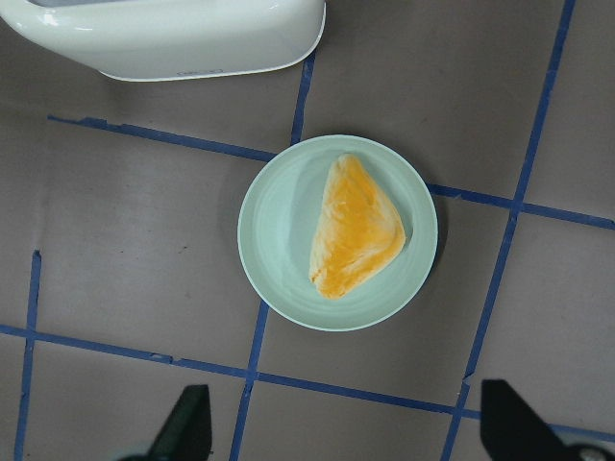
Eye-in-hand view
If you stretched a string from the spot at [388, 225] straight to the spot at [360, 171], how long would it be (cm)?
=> 5.8
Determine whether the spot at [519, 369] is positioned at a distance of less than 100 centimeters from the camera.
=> yes
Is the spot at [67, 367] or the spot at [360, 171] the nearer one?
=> spot at [360, 171]
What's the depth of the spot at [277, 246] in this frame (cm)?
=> 46.2
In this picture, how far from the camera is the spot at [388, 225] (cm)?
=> 42.6
